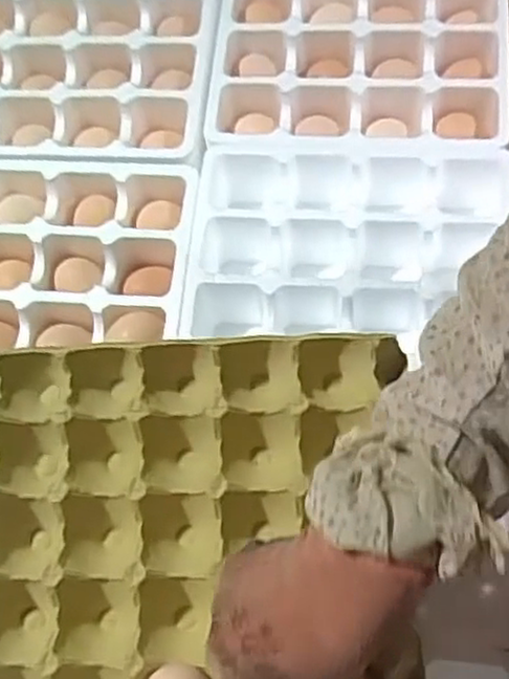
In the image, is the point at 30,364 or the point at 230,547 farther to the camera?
the point at 30,364

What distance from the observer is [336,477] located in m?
0.34

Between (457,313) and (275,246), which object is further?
(275,246)

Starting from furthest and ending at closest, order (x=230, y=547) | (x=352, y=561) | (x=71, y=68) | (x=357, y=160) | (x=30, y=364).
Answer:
(x=71, y=68) > (x=357, y=160) > (x=30, y=364) > (x=230, y=547) > (x=352, y=561)

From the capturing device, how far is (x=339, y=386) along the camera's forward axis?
19.92 inches

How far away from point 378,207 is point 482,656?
0.38 metres

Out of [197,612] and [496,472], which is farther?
[197,612]

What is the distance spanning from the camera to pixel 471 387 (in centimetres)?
33.7

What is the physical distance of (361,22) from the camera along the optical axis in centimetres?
68.0

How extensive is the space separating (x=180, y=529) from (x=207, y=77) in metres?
0.40

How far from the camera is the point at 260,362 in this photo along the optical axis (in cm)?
50.5

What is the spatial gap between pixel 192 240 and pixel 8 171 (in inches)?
6.79

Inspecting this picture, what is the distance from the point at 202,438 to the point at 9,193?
0.30 metres

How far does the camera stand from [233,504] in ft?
1.56

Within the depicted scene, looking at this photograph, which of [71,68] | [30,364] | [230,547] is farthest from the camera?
[71,68]

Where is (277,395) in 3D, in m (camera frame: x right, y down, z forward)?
(0.015, 0.037, 0.488)

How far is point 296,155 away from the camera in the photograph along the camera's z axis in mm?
623

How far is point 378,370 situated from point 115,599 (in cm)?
22.2

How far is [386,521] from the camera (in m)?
0.32

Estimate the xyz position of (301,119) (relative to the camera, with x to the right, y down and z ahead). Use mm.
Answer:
(41, -187, 671)

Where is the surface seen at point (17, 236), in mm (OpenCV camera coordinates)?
(-191, -82, 626)

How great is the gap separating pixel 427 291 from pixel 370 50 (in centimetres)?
26.0

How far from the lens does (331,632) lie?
0.33 m
